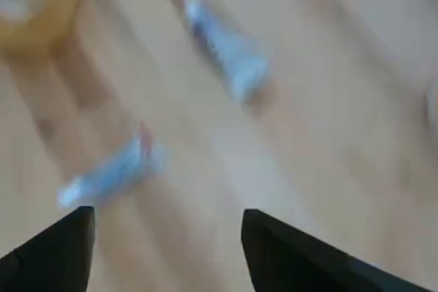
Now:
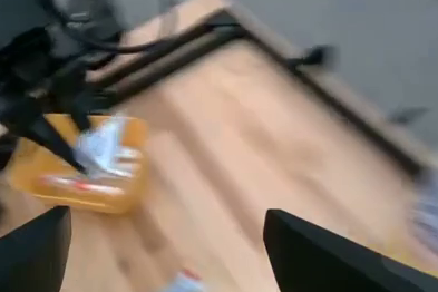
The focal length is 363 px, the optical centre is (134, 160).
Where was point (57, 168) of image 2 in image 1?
out of view
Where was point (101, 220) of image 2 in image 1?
[11, 62]
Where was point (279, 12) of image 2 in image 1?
out of view
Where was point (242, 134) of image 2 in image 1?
out of view
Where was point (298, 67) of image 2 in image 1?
out of view
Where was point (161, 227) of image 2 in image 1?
[101, 72]
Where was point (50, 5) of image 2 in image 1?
moved
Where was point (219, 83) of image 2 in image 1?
out of view
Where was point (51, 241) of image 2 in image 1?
on the gripper
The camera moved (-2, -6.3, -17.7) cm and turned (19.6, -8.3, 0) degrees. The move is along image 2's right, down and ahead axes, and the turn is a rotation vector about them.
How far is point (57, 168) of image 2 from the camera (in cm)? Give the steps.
Match in image 1: out of view, so can't triangulate
Depth by eye ≈ 62.4 cm
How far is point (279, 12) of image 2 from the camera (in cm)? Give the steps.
Match in image 1: out of view, so can't triangulate
Depth by eye ≈ 206.1 cm
